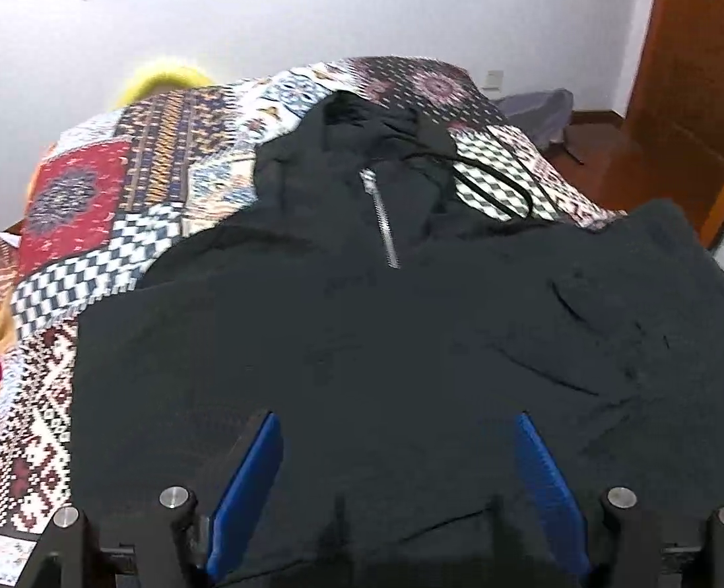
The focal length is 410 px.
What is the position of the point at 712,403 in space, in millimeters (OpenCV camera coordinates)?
(246, 75, 198)

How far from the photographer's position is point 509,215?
0.400m

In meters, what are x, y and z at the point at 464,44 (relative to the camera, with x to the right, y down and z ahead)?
(0.367, -0.956, 1.295)

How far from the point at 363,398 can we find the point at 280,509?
0.280 feet

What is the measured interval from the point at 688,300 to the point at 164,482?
0.412 m

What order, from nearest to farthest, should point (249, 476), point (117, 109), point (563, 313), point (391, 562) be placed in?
point (249, 476) → point (391, 562) → point (563, 313) → point (117, 109)

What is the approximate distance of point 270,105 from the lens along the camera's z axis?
20.38 inches

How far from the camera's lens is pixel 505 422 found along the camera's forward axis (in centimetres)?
23.2

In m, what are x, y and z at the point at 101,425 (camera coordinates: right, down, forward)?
(-0.178, 0.085, 0.222)

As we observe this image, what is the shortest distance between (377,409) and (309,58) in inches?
51.04

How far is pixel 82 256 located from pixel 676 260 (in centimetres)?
59.5

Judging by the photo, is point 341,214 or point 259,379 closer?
point 259,379

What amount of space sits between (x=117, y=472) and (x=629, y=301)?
1.305ft

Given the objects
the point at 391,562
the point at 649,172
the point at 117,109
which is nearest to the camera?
the point at 391,562

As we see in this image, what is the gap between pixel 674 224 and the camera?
1.011ft

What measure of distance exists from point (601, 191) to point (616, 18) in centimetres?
95.8

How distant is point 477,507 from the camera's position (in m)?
0.194

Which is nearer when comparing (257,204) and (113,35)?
(257,204)

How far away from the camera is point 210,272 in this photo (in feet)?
0.945

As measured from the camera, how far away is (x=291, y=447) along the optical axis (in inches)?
8.68

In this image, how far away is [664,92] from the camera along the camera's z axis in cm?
131.2

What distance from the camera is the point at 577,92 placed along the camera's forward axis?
5.178ft

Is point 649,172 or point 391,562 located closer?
point 391,562
